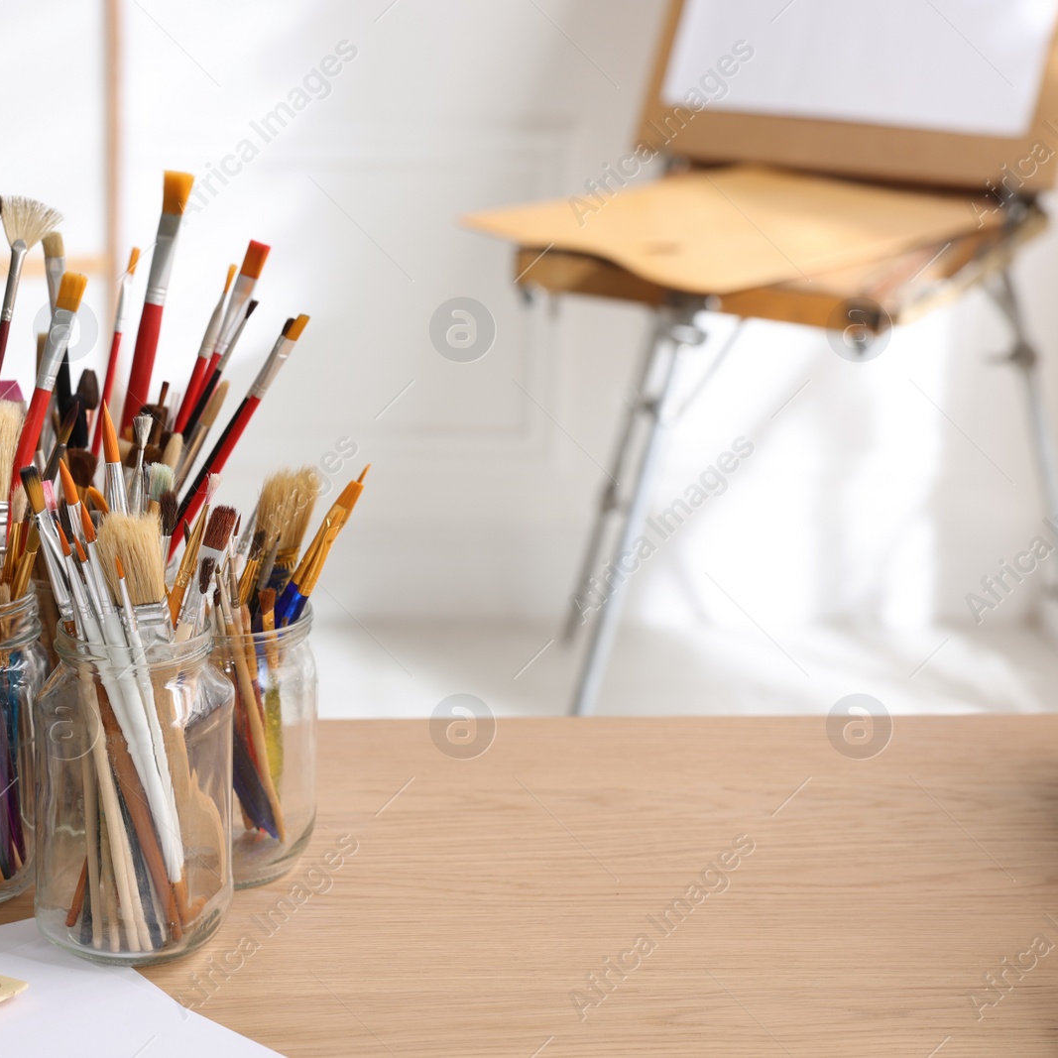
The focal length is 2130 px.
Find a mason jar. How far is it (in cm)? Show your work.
Position in the image: (135, 800)
Opposite edges: (129, 965), (142, 619)
Apparent span = sqrt((142 - 129)^2 + (965 - 619)^2) = 346 px
Physical span ≈ 13.2 cm
Depth = focal length * physical span / apparent span = 2130 * 13.2 / 346 = 81.3 cm
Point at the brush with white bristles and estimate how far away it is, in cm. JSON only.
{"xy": [21, 241], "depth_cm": 86.9}
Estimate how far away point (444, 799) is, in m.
0.973
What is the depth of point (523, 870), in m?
0.908
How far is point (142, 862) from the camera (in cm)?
80.9
